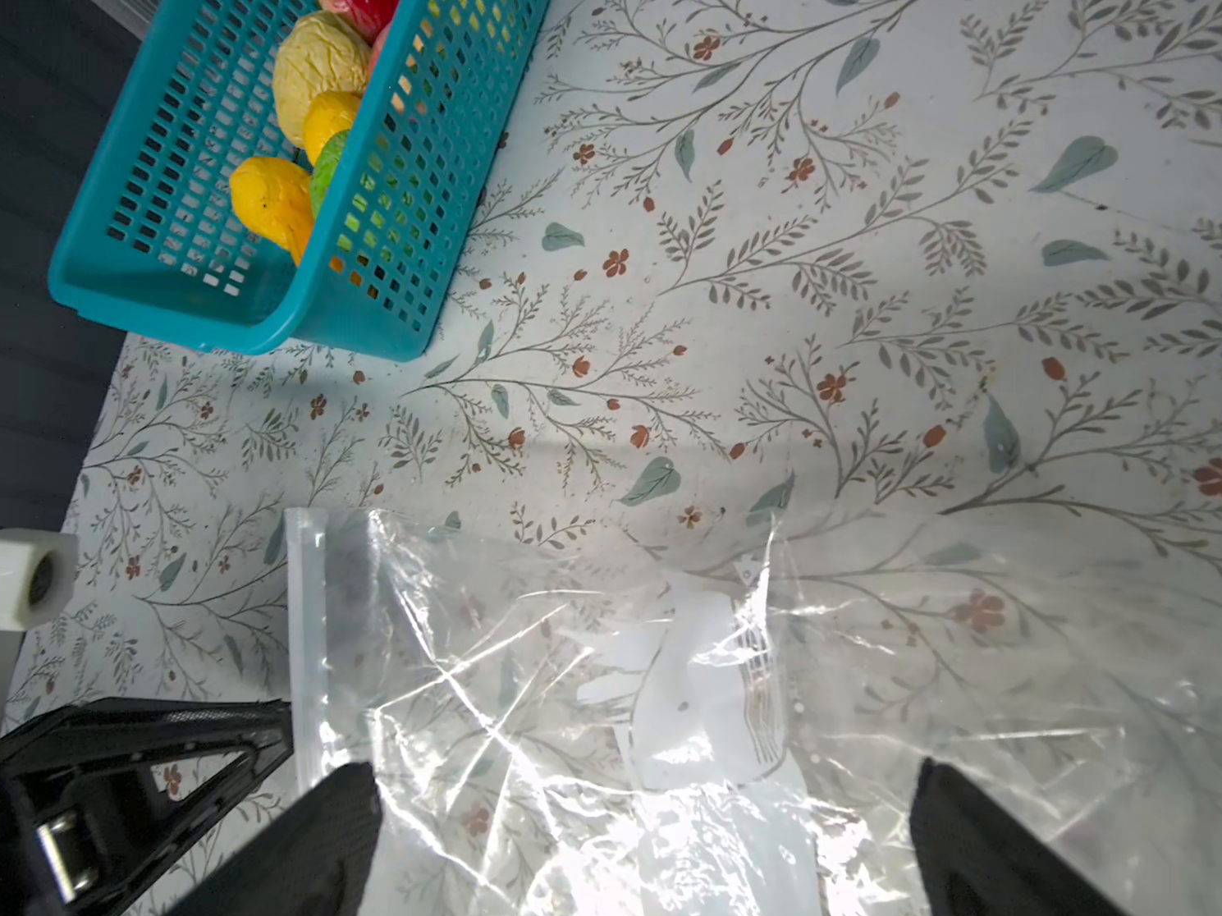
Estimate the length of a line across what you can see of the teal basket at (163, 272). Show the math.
True size ≈ 25.1 cm
Edges: (122, 91), (472, 213)
Size in pixels = √((472 - 122)² + (213 - 91)²) = 371 px
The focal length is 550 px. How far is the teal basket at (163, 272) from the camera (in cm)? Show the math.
Distance = focal length · true size / size in pixels = 550 · 25.1 / 371 = 37.2 cm
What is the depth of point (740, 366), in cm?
27.5
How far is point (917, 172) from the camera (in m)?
0.26
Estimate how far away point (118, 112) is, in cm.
36.6
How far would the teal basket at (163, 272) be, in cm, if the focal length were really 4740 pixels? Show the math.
Distance = focal length · true size / size in pixels = 4740 · 25.1 / 371 = 320.7 cm
